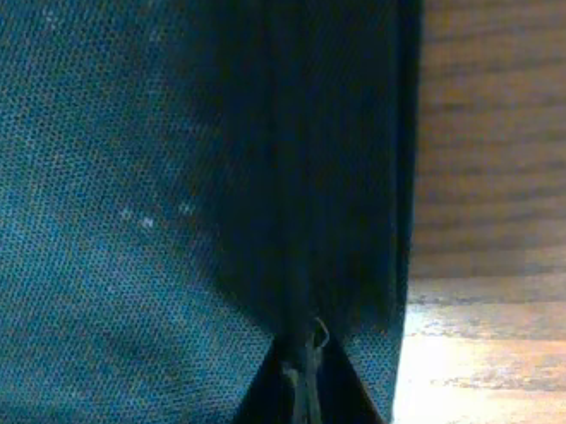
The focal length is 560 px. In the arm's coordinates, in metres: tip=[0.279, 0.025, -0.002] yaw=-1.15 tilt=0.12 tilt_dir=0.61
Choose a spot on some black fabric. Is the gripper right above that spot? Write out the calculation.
Black fabric: pixel (28, 95)
Where the gripper would land: (300, 338)
Offset right in the image ≈ -0.045 m
Offset up in the image ≈ 0.046 m
Image right, in the arm's axes = (cos(yaw), sin(yaw)) = (cos(-1.15), sin(-1.15)) = (0.408, -0.913)
Image up, in the arm's axes = (-sin(yaw), cos(yaw)) = (0.913, 0.408)
Move = offset right · image right + offset up · image up = -0.045 · (0.408, -0.913) + 0.046 · (0.913, 0.408) = (0.024, 0.060) m
Goal = tip + move = (0.279, 0.025) + (0.024, 0.060) = (0.303, 0.085) m
Length of the move = √(0.024² + 0.060²) = 0.065 m
Lined up (within 0.02 m)? 0.065 ≥ 0.02, so no
